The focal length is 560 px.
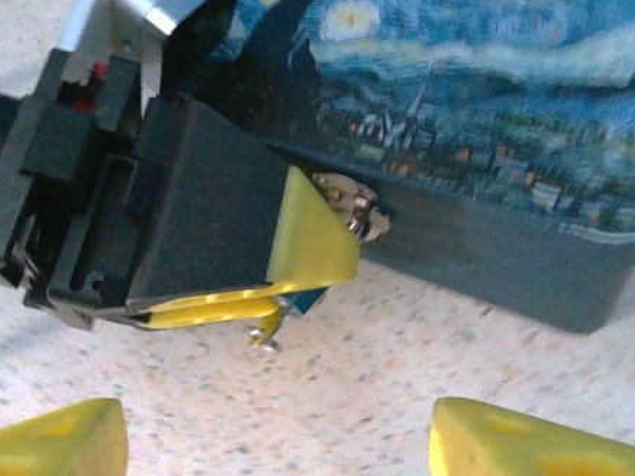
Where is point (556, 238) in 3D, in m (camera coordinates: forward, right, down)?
(0.153, 0.063, 0.000)

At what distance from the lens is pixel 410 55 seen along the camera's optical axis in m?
0.190

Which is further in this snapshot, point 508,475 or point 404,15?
point 404,15

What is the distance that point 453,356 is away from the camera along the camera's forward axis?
0.214 meters

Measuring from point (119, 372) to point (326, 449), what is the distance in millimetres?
98

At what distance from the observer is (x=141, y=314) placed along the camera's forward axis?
0.556 feet

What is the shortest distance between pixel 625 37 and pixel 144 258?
154mm

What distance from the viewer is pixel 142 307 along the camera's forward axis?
5.90 inches

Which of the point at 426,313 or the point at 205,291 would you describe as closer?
the point at 205,291

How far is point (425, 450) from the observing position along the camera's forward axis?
200 mm

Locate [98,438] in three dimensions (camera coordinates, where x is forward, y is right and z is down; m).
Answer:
(0.080, -0.032, 0.029)

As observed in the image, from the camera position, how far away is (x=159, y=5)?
0.168 m

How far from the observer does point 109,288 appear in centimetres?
14.4

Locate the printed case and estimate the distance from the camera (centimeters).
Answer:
(496,82), 17.5 centimeters

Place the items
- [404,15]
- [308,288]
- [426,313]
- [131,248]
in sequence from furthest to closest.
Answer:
[426,313] > [404,15] > [308,288] > [131,248]

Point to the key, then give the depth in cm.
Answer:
(359, 212), 18.5 cm

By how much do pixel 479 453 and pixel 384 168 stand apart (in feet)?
0.345

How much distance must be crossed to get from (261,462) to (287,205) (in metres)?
0.105

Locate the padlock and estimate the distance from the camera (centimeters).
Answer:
[295,296], 17.6 centimeters

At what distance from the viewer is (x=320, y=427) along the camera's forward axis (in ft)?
0.694
